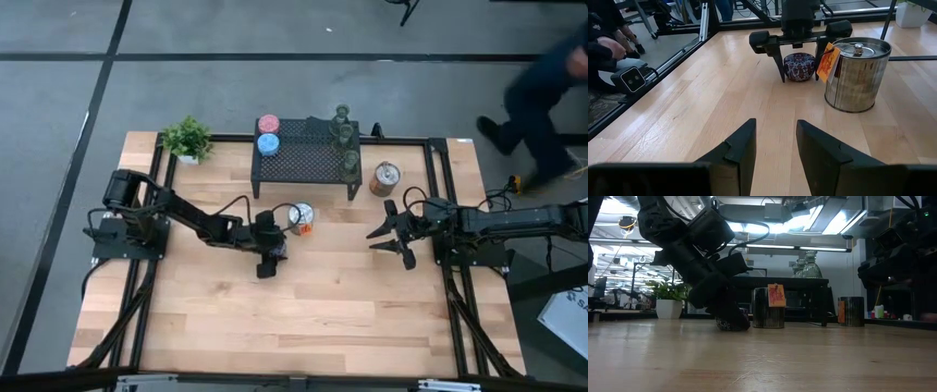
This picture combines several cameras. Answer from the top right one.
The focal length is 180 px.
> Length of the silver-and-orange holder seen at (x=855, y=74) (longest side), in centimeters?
Approximately 11.2 cm.
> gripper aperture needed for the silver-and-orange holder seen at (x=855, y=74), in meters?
Something like 0.068 m.
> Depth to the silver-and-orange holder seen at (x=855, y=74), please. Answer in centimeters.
It's about 23.5 cm away.
